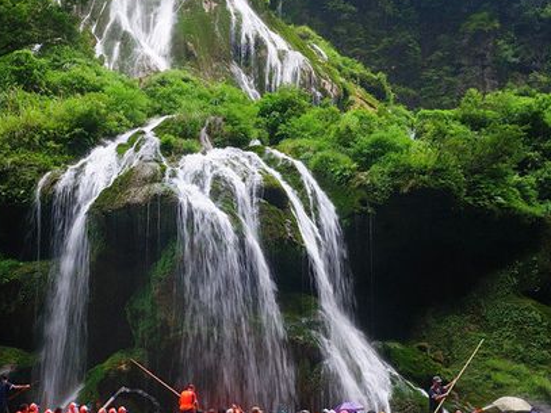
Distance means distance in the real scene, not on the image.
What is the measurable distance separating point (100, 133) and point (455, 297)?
978 cm

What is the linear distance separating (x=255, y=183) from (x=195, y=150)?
2184 millimetres

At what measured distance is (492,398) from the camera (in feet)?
58.2

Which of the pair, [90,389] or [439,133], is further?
[439,133]

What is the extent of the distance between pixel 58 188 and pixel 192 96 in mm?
7307

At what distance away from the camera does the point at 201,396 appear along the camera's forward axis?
629 inches

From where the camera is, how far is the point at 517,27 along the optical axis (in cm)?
4748

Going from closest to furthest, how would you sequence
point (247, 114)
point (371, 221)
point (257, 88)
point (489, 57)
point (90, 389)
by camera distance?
point (90, 389) → point (371, 221) → point (247, 114) → point (257, 88) → point (489, 57)

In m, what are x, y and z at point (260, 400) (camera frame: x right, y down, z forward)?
(-0.29, 3.76, 16.18)

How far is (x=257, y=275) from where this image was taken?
1755 cm

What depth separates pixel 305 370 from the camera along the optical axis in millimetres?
16449

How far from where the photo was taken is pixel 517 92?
39298 millimetres

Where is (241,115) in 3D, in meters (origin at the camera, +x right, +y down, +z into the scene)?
(-0.94, -2.53, 23.09)

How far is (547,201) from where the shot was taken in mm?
25085

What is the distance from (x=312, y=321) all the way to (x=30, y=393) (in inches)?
229

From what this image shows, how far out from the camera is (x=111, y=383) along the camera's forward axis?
52.0ft

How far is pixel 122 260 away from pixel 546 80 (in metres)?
32.5

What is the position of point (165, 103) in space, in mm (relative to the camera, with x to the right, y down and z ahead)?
(-3195, -2998, 24119)

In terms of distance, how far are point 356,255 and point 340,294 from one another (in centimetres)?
118

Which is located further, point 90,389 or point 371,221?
point 371,221

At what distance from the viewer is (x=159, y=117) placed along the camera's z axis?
76.4ft

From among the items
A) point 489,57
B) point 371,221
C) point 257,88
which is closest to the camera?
point 371,221

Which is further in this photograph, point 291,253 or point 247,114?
point 247,114
